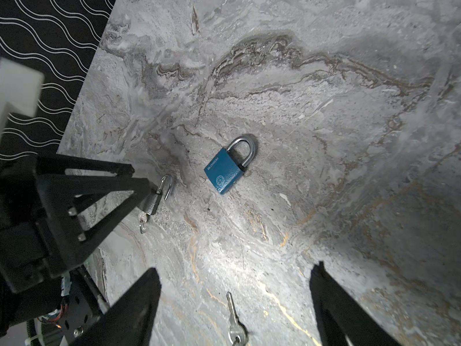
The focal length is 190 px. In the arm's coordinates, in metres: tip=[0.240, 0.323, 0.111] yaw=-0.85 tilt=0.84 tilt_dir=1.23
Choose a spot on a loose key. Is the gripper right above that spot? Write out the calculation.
Loose key: at (235, 323)
Spot straight below the gripper: (284, 250)
Offset right in the image ≈ -0.053 m
Offset up in the image ≈ -0.066 m
Image right, in the arm's axes = (cos(yaw), sin(yaw)) = (cos(-0.85), sin(-0.85)) = (0.660, -0.751)
Image up, in the arm's axes = (-sin(yaw), cos(yaw)) = (0.751, 0.660)
Move = offset right * image right + offset up * image up = -0.053 * (0.660, -0.751) + (-0.066) * (0.751, 0.660) = (-0.085, -0.004) m
New position = tip + move = (0.240, 0.323) + (-0.085, -0.004) = (0.155, 0.319) m
Length of the move = sqrt((-0.085)^2 + (-0.004)^2) = 0.085 m
Lined up (within 0.02 m)? 0.085 >= 0.02, so no
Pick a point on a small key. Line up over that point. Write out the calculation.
Small key: at (143, 222)
Spot straight below the gripper: (284, 250)
Offset right in the image ≈ -0.196 m
Offset up in the image ≈ 0.023 m
Image right, in the arm's axes = (cos(yaw), sin(yaw)) = (cos(-0.85), sin(-0.85)) = (0.660, -0.751)
Image up, in the arm's axes = (-sin(yaw), cos(yaw)) = (0.751, 0.660)
Move = offset right * image right + offset up * image up = -0.196 * (0.660, -0.751) + 0.023 * (0.751, 0.660) = (-0.112, 0.162) m
New position = tip + move = (0.240, 0.323) + (-0.112, 0.162) = (0.128, 0.485) m
Length of the move = sqrt((-0.112)^2 + 0.162^2) = 0.197 m
Lined up before the move (within 0.02 m)? 0.197 >= 0.02, so no
